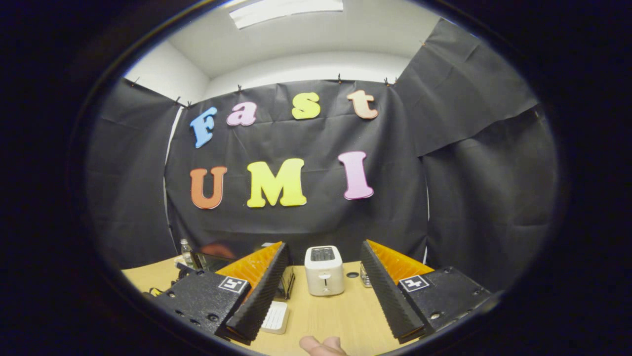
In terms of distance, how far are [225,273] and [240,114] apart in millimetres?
1195

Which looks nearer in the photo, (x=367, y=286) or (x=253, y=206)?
(x=367, y=286)

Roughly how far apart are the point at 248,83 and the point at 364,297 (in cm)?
185.3

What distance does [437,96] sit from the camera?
549 millimetres

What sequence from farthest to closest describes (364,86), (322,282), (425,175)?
(364,86) > (425,175) > (322,282)

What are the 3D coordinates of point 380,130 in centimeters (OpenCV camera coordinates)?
(39.3, -36.8, 90.2)

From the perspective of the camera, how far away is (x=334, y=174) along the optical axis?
0.905 m

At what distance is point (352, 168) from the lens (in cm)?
89.8

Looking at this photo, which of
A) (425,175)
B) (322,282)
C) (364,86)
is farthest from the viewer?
(364,86)

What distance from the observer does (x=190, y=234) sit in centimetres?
79.6

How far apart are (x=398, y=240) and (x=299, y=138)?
36.54 inches

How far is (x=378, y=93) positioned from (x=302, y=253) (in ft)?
4.449

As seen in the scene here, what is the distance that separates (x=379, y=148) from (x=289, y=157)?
553 millimetres

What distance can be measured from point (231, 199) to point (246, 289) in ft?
3.145

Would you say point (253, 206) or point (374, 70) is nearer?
point (253, 206)

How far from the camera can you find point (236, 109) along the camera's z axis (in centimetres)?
97.0

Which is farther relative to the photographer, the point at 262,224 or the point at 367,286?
the point at 262,224

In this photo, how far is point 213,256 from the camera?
1.397 ft

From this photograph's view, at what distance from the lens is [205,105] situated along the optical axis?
3.040ft

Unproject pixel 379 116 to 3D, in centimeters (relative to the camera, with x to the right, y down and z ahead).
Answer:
(41.2, -49.8, 93.0)

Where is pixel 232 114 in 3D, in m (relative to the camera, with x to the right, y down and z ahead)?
(-0.636, -0.561, 0.957)

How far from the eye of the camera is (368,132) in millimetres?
928

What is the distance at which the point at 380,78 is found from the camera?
41.15 inches
